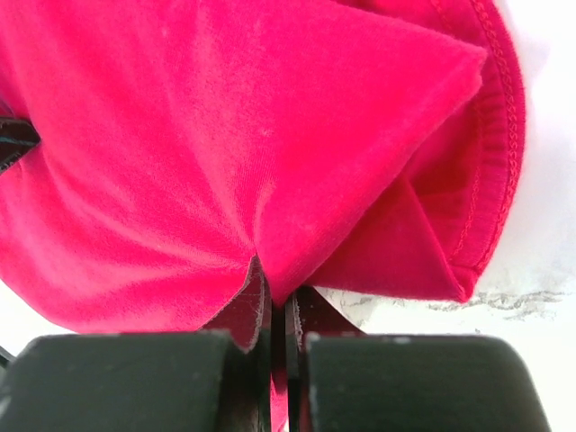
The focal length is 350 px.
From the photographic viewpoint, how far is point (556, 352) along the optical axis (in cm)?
11.6

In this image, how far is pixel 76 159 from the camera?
0.165m

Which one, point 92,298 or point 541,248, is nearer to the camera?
point 541,248

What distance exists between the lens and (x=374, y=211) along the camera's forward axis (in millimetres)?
116

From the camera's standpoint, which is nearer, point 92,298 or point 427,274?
point 427,274

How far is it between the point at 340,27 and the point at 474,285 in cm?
9.2

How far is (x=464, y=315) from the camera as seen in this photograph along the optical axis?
0.412 ft

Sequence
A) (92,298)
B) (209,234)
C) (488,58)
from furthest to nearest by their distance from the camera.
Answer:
(92,298), (209,234), (488,58)

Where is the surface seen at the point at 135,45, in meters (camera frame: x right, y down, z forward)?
(-0.057, -0.064, 0.131)

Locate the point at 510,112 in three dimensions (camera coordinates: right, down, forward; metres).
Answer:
(0.062, -0.029, 0.096)

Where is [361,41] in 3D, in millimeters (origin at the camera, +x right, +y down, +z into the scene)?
(21, -50, 100)

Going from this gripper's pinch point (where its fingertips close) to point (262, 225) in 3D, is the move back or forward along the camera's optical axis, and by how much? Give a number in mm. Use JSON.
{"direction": "back", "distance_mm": 30}

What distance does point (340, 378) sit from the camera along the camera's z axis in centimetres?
3.1

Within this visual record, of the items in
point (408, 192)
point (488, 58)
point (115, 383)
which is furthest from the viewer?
point (408, 192)

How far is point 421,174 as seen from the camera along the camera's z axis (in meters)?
0.113

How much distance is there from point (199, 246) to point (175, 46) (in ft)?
0.256

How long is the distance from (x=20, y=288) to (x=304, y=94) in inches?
9.14

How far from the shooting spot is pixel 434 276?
0.115 m

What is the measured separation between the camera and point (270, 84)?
0.364ft

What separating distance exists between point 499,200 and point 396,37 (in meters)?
0.056

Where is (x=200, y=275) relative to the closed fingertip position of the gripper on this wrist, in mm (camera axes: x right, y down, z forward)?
(-37, 6, 11)

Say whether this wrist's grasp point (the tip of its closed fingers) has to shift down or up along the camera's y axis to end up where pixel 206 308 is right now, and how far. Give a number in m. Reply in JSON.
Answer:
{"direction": "down", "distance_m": 0.021}

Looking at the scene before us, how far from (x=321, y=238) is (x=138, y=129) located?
0.092 meters

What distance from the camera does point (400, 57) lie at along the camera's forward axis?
0.318 feet

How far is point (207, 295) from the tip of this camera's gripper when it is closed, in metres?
0.039

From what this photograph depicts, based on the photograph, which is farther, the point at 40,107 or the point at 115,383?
the point at 40,107
